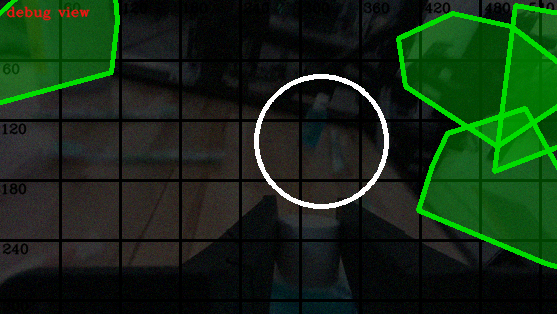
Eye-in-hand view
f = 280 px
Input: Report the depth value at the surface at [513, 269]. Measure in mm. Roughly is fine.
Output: approximately 37 millimeters
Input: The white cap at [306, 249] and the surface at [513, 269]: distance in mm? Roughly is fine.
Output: approximately 59 millimeters
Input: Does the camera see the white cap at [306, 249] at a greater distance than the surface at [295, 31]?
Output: no
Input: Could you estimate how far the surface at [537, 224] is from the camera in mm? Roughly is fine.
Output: approximately 2315 millimeters
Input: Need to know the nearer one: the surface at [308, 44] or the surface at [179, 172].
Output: the surface at [179, 172]
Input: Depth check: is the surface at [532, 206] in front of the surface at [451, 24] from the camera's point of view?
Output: yes
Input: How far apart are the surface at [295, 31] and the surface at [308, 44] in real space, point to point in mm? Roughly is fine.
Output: approximately 58 millimeters
